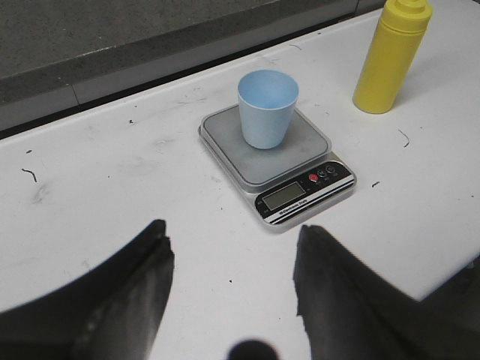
Input: Next: overall length of the cup.
(1) 63mm
(2) 99mm
Output: 2
Input: Would a ruler show the cup as wider than 130mm?
(1) No
(2) Yes
Output: 1
Input: Camera-to-bottle range?
(1) 282mm
(2) 478mm
(3) 166mm
(4) 98mm
Output: 2
